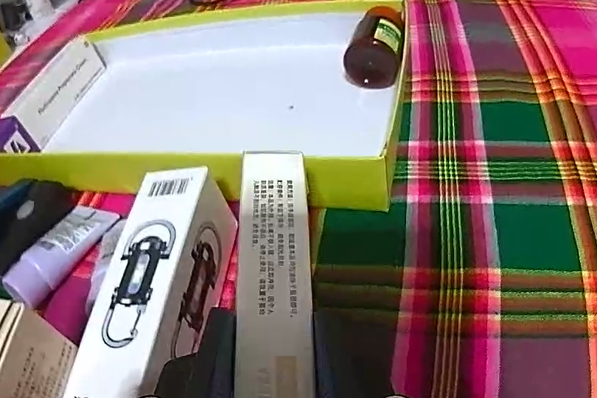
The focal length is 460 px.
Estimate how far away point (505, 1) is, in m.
0.310
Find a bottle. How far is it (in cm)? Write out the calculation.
Pixel: (377, 40)
Opposite edges: (348, 43), (402, 49)
Apparent span = √((402 - 348)² + (49 - 43)²) = 54 px
Real span ≈ 3.0 cm
Depth = focal length × real span / apparent span = 460 × 3.0 / 54 = 25.6 cm
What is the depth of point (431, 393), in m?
0.142
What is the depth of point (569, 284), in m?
0.153
